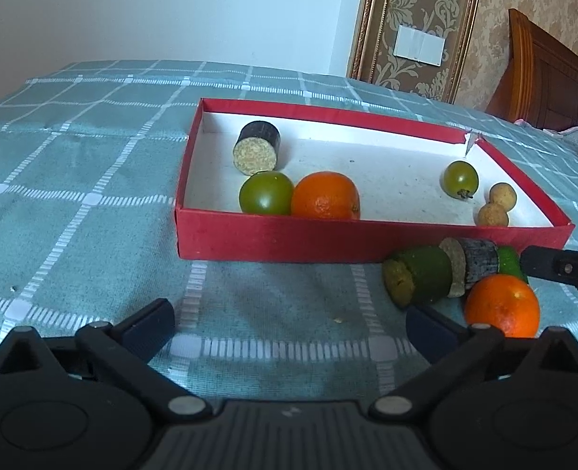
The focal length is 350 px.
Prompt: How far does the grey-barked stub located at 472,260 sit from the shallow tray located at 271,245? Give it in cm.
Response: I'd say 11.2 centimeters.

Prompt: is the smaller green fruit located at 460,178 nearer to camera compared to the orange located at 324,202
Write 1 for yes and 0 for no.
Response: 0

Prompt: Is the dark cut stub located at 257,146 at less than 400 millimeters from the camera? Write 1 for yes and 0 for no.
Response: 1

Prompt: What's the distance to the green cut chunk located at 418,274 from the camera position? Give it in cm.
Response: I'd estimate 16.8 centimeters.

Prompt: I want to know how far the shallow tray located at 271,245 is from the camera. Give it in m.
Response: 0.185 meters from the camera.

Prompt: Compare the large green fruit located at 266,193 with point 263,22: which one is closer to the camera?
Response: The large green fruit located at 266,193 is the nearer one.

